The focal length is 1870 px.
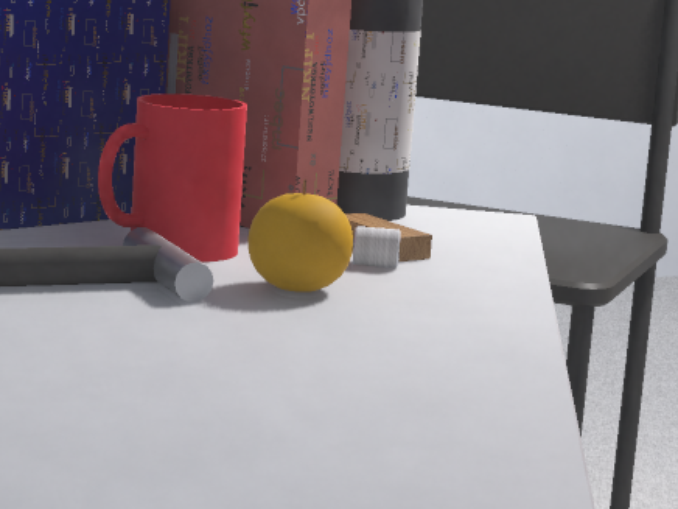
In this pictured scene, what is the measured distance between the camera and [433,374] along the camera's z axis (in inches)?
43.07

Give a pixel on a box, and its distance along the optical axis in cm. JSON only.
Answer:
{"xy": [45, 84], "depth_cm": 139.7}

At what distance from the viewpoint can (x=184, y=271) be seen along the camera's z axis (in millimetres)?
1215

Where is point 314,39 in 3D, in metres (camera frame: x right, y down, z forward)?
(-0.018, -0.163, 1.422)

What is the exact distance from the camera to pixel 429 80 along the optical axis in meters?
2.733

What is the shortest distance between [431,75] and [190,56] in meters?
1.279

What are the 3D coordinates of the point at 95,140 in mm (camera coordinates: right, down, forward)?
(-187, -87, 1438)

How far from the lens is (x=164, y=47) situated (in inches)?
57.68

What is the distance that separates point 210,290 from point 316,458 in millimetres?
317

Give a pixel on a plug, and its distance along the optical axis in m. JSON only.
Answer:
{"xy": [377, 246], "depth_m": 1.353}

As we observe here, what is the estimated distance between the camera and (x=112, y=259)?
1.240 meters

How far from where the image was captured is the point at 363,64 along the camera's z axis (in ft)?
4.932

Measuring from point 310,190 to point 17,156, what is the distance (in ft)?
0.742

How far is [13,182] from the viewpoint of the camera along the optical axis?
4.575ft

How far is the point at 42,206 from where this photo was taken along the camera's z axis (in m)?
1.417
